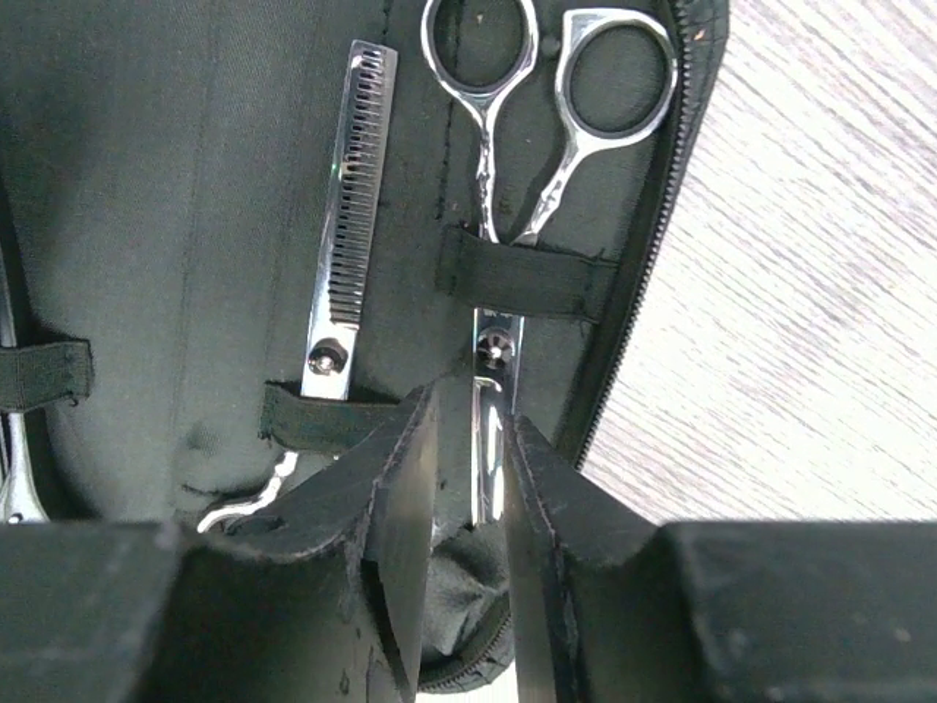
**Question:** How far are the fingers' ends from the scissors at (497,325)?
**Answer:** 0.026 metres

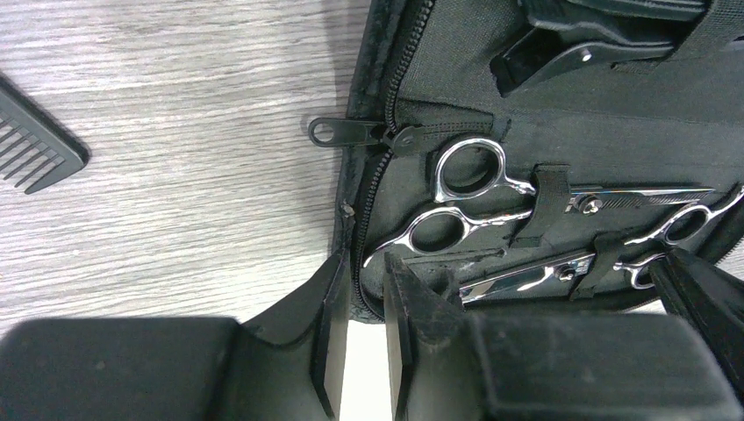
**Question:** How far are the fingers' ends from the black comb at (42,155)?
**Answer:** 0.107 metres

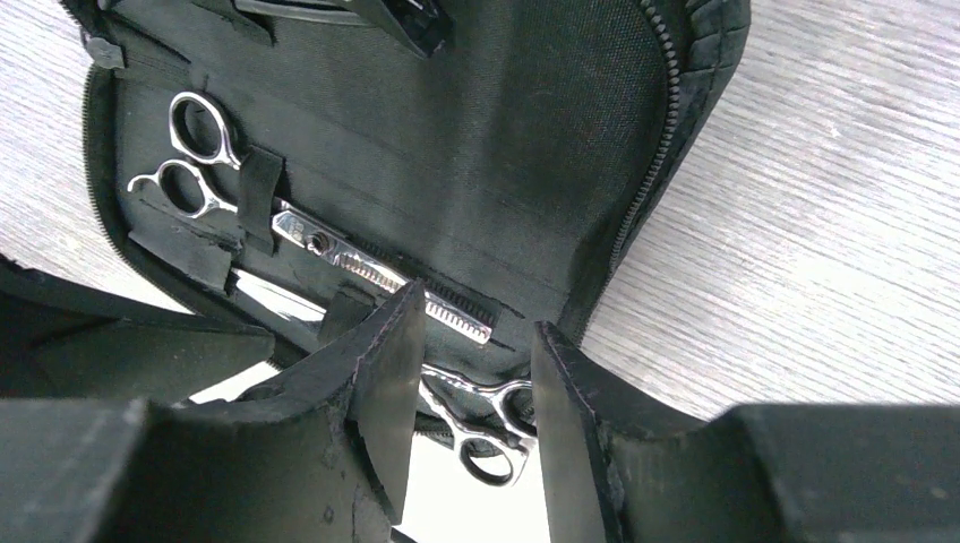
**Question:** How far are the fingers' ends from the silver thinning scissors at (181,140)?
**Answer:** 0.134 metres

